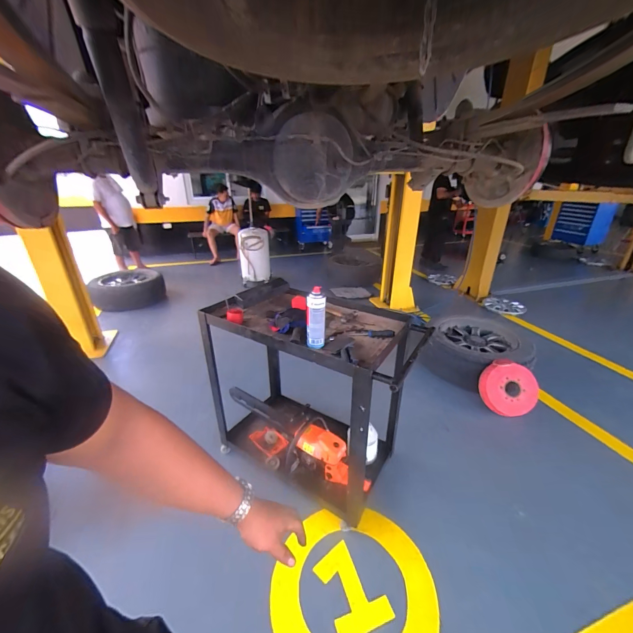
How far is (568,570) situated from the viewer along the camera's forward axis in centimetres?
117.5

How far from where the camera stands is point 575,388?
1929 mm

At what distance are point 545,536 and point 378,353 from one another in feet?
3.859

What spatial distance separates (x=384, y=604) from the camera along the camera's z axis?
1.066m

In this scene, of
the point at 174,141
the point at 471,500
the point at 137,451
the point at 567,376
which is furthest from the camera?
the point at 567,376

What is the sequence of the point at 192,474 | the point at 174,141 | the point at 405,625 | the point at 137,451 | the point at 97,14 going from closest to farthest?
the point at 137,451, the point at 192,474, the point at 97,14, the point at 174,141, the point at 405,625

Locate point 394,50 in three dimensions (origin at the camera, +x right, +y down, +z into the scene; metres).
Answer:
(0.142, -0.485, 0.548)

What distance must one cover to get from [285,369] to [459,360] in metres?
1.151

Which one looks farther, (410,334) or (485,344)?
(485,344)

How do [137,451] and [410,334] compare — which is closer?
[137,451]

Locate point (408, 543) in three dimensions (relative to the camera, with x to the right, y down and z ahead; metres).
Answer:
(0.377, 0.933, 1.234)

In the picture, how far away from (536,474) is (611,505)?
28.1cm

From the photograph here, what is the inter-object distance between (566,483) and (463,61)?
186.9 centimetres

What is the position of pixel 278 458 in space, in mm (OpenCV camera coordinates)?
(-191, 712, 1509)

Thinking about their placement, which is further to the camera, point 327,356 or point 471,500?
point 471,500

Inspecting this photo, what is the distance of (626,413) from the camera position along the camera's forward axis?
183.6 cm

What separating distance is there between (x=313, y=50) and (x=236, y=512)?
0.816 meters

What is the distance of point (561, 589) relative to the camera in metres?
1.117

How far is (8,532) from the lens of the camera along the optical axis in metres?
0.168

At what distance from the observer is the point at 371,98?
38.68 inches

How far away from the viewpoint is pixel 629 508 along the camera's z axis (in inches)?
52.82

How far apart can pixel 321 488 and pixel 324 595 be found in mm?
377

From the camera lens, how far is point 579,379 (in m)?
1.971
